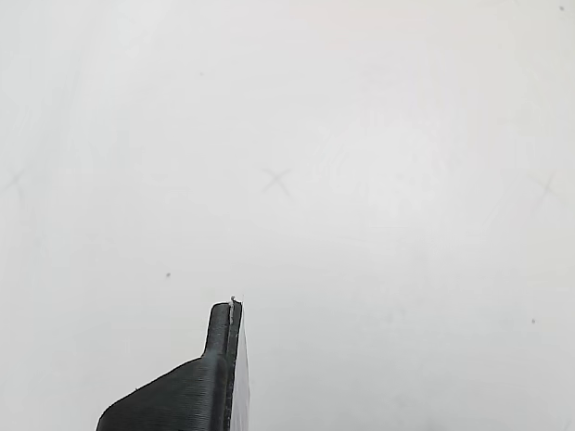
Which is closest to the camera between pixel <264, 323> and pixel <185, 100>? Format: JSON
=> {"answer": "pixel <264, 323>"}
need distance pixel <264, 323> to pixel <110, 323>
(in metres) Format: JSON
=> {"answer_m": 0.072}
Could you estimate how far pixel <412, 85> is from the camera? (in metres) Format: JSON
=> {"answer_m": 0.350}
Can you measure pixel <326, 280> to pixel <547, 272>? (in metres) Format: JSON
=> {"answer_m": 0.118}
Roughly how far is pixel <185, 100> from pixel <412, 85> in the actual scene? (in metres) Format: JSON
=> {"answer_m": 0.127}
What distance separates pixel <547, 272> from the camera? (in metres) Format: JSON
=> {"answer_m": 0.310}
